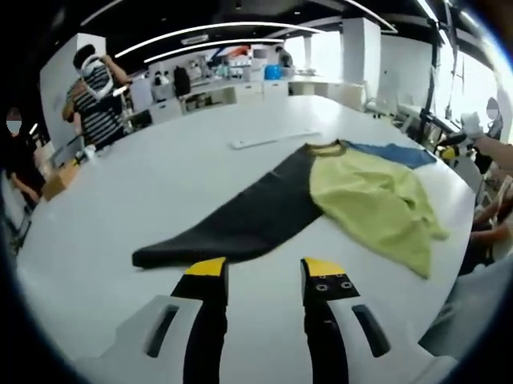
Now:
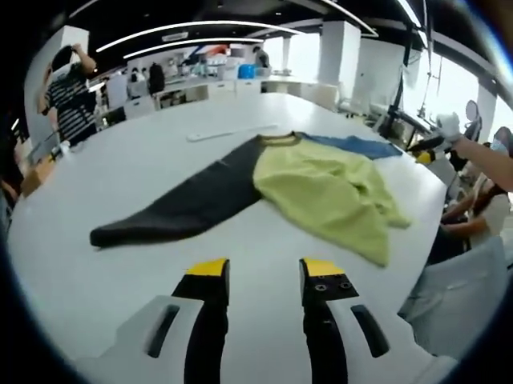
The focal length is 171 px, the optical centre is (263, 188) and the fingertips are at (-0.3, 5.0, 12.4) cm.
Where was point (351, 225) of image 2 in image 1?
[403, 240]
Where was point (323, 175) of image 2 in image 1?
[375, 190]
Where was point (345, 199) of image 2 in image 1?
[397, 215]
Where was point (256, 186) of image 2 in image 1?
[315, 202]
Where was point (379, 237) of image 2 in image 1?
[424, 250]
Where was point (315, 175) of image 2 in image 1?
[368, 190]
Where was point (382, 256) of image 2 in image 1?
[426, 269]
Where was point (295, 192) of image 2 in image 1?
[352, 207]
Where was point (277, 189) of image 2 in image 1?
[337, 205]
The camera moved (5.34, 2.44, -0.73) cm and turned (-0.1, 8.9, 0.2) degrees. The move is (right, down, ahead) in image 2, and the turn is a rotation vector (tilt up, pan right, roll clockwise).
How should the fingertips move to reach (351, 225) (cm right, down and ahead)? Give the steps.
Match in image 1: (403, 240)
Lens distortion: too large to triangulate
Depth ≈ 22.7 cm
Right of the camera ≈ 13.2 cm
Down from the camera ≈ 5.5 cm
From the fingertips = (right, down, depth) - fingertips = (13.2, 5.5, 22.7) - (-0.3, 5.0, 12.4) = (13.5, 0.5, 10.3) cm
If I closed now, would that point be between the fingertips? no
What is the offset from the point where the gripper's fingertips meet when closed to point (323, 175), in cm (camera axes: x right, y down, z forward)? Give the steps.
Match in image 1: (375, 190)
Lens distortion: too large to triangulate
Depth ≈ 29.4 cm
Right of the camera ≈ 10.9 cm
Down from the camera ≈ -2.3 cm
From the fingertips = (right, down, depth) - fingertips = (10.9, -2.3, 29.4) - (-0.3, 5.0, 12.4) = (11.2, -7.3, 17.0) cm
If I closed now, would that point be between the fingertips? no
